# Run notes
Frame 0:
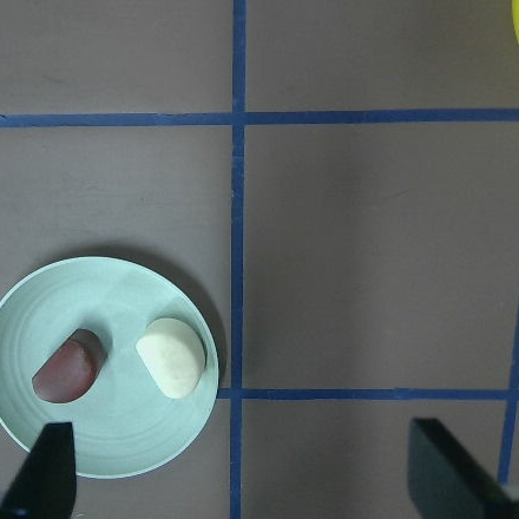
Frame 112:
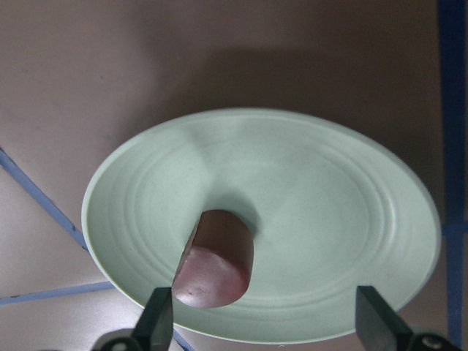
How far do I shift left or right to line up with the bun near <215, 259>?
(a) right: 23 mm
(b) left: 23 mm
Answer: b
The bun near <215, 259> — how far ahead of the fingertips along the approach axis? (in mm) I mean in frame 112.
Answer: 19 mm
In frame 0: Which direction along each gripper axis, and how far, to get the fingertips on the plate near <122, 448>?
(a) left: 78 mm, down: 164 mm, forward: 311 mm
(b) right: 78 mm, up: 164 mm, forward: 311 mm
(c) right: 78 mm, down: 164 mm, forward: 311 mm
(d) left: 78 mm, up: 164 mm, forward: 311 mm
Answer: a
